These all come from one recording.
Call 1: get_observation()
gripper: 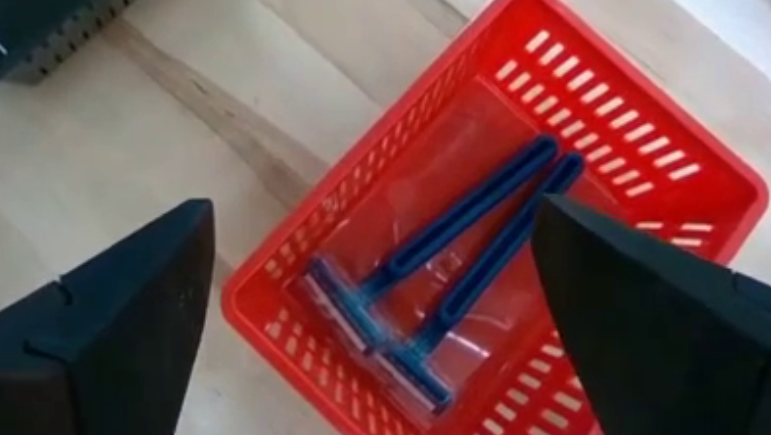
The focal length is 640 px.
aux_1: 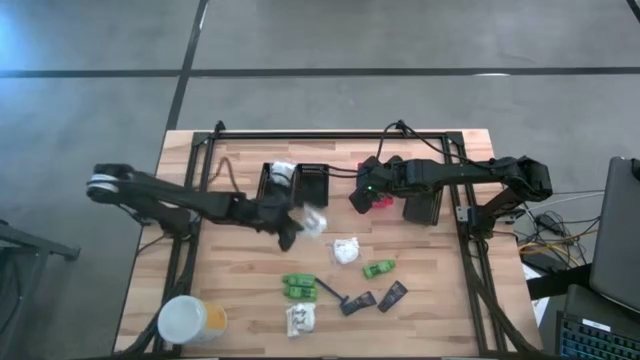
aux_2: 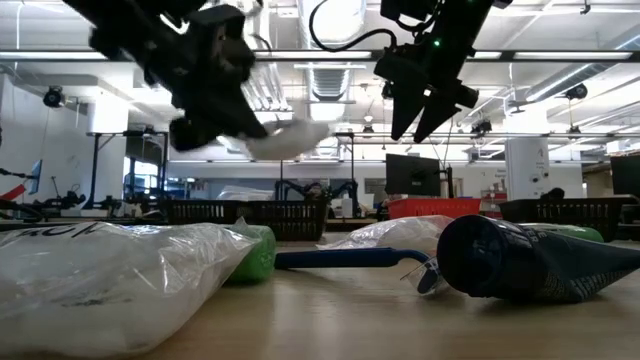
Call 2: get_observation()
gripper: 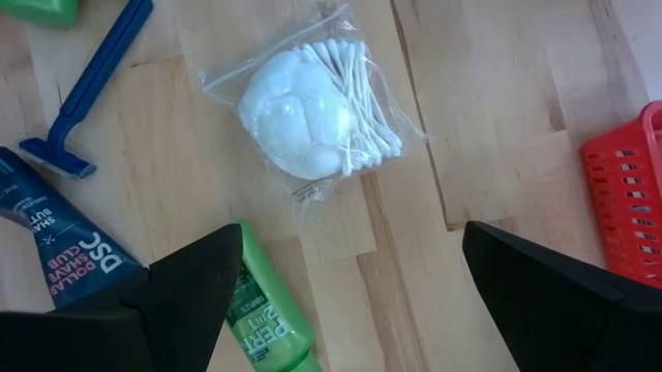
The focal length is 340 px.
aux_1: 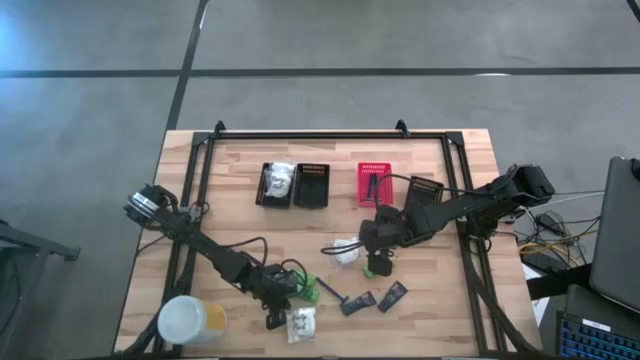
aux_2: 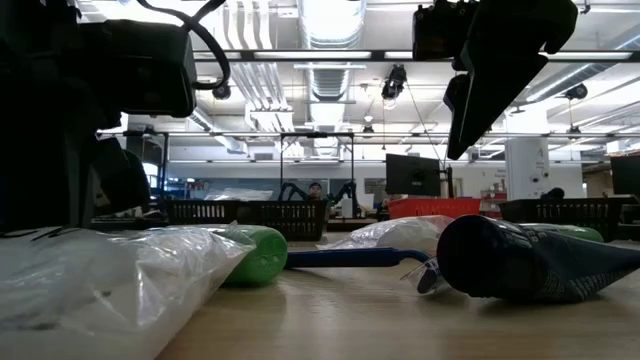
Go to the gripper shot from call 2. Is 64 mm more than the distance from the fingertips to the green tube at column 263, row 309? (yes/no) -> No.
